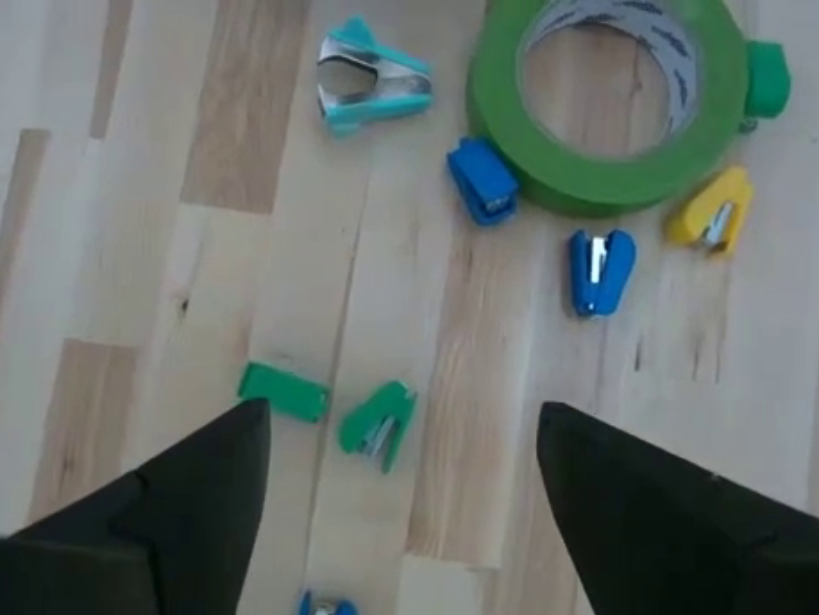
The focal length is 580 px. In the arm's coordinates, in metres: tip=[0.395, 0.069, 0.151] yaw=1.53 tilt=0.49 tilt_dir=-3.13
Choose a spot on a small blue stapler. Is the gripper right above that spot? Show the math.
Small blue stapler: at (603, 256)
Spot straight below the gripper: (389, 411)
Gap right in the picture ≈ 0.095 m
Gap up in the picture ≈ 0.068 m
Picture right, in the arm's axes = (cos(yaw), sin(yaw)) = (cos(1.53), sin(1.53)) = (0.041, 0.999)
Picture up, in the arm's axes = (-sin(yaw), cos(yaw)) = (-0.999, 0.041)
Move = gap right * picture right + gap up * picture up = 0.095 * (0.041, 0.999) + 0.068 * (-0.999, 0.041) = (-0.064, 0.098) m
Goal = tip + move = (0.395, 0.069) + (-0.064, 0.098) = (0.331, 0.167) m
Distance to move = sqrt((-0.064)^2 + 0.098^2) = 0.117 m
Lined up (within 0.02 m)? 0.117 >= 0.02, so no
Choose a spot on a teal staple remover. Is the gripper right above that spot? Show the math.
Teal staple remover: at (399, 97)
Spot straight below the gripper: (389, 411)
Gap right in the picture ≈ 0.005 m
Gap up in the picture ≈ 0.144 m
Picture right, in the arm's axes = (cos(yaw), sin(yaw)) = (cos(1.53), sin(1.53)) = (0.041, 0.999)
Picture up, in the arm's axes = (-sin(yaw), cos(yaw)) = (-0.999, 0.041)
Move = gap right * picture right + gap up * picture up = 0.005 * (0.041, 0.999) + 0.144 * (-0.999, 0.041) = (-0.144, 0.011) m
Goal = tip + move = (0.395, 0.069) + (-0.144, 0.011) = (0.251, 0.080) m
Distance to move = sqrt((-0.144)^2 + 0.011^2) = 0.144 m
Lined up (within 0.02 m)? 0.144 >= 0.02, so no
